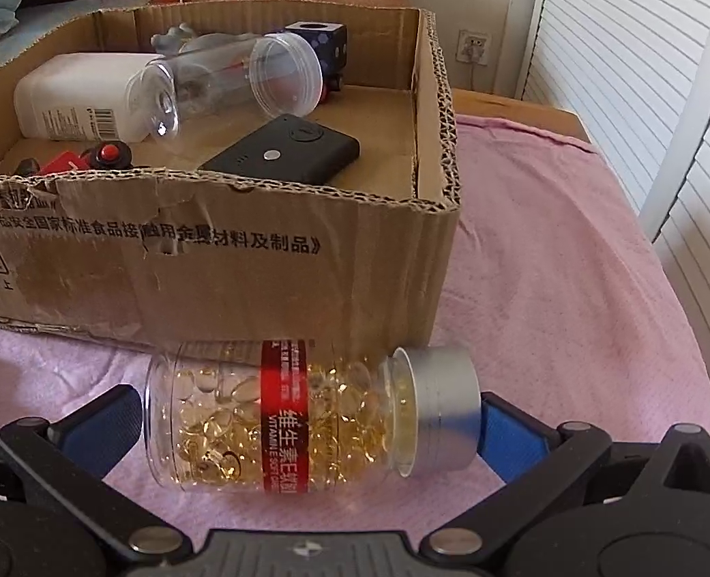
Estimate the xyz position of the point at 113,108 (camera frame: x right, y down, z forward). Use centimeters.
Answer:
(-13.1, -9.9, 24.3)

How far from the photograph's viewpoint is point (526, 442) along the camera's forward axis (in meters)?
0.103

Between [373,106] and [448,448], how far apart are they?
0.245 m

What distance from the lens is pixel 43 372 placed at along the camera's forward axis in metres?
0.172

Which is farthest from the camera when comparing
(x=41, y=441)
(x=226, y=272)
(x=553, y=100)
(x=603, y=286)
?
(x=553, y=100)

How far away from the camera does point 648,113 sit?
0.599 metres

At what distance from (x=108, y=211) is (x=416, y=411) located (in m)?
0.104

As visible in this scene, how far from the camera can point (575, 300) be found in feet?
0.736

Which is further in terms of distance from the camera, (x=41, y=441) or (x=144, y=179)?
(x=144, y=179)

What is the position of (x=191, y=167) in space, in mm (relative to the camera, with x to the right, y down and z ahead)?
(-83, -62, 247)

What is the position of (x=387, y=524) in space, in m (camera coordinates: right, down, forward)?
(0.011, 0.074, 0.149)

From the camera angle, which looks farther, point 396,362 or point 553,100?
point 553,100

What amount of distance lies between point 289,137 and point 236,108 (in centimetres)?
3.4

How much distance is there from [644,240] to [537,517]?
25.8 centimetres

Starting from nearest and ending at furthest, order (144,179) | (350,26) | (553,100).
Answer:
1. (144,179)
2. (350,26)
3. (553,100)

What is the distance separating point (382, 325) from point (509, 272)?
0.342 feet

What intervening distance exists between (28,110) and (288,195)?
8.88 inches

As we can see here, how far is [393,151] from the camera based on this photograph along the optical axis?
0.270m

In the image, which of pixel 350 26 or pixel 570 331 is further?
pixel 350 26

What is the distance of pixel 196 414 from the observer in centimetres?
13.0

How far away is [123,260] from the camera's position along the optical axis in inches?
5.81

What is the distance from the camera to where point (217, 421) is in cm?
13.0

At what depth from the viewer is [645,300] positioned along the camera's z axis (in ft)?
0.721
